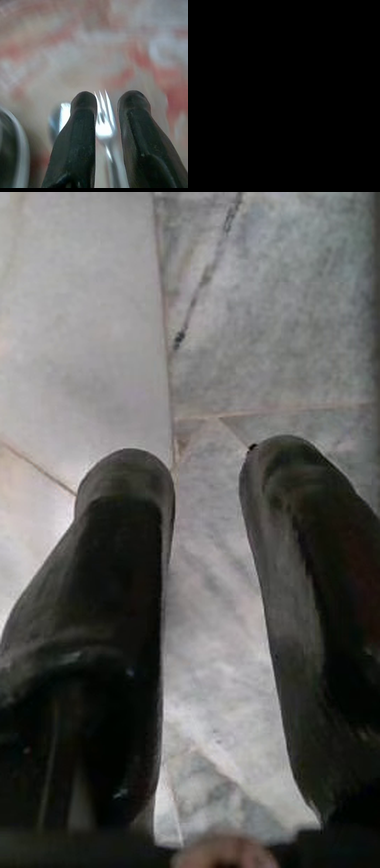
- What depth does the camera see the point at [30, 15] at (inches)?
- 17.2in
- If you stretched a string from the fork at pixel [106, 125] straight to the point at [177, 30], how long would it be (inches)?
- 8.0in
- What's the range from the camera to the fork at pixel [106, 125] (inches)?
- 6.4in
- Does the point at [92, 66] lie beyond 4in of the camera? Answer yes or no.
- yes
